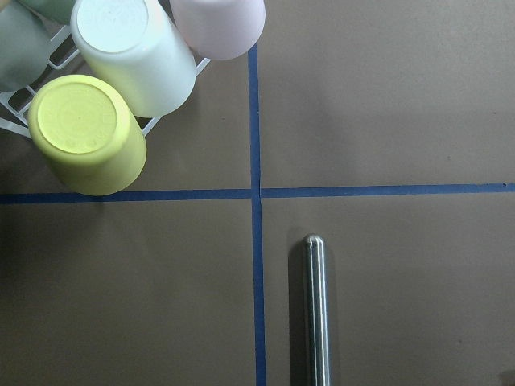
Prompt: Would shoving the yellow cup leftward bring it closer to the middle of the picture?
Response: No

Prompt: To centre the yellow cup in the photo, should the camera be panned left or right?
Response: Left

